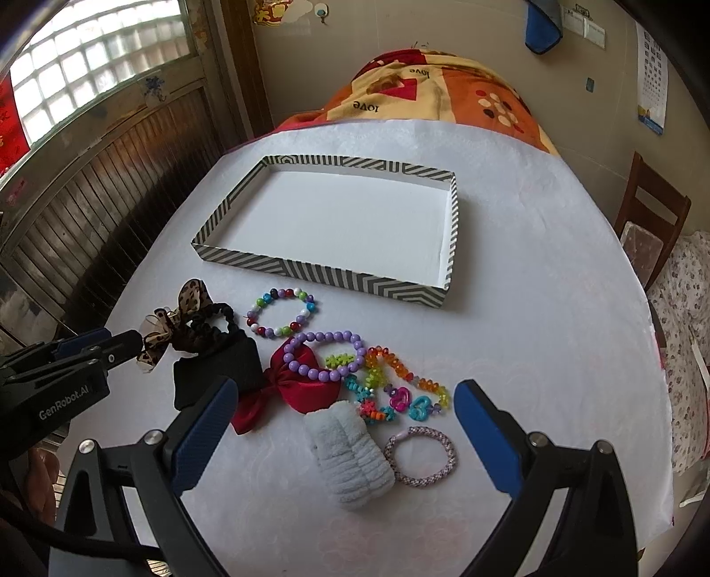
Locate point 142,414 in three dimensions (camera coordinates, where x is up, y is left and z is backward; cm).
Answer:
(-12.8, 23.0, -23.1)

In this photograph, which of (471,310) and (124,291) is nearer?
(471,310)

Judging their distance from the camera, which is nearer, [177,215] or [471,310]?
[471,310]

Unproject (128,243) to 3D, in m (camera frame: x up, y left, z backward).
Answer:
(0.125, 0.444, -0.423)

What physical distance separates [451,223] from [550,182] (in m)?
0.300

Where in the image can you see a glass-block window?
[89,76]

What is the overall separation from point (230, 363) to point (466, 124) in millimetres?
558

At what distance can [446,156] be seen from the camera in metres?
0.401

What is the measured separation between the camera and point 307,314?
28.3 centimetres

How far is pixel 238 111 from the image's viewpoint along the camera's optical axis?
2.084 ft

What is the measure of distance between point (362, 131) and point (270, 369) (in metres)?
0.449

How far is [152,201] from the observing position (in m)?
0.466

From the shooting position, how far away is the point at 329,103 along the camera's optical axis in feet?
1.777

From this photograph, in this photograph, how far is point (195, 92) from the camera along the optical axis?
1.504 ft

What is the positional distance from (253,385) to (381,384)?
0.111 metres

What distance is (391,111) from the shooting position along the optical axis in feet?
1.458

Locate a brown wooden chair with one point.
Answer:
[652,218]

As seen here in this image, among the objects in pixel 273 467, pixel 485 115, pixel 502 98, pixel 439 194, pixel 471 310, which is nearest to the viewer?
pixel 273 467

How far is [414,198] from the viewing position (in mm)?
379

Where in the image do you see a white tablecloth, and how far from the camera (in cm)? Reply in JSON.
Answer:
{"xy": [533, 275], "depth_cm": 29.4}
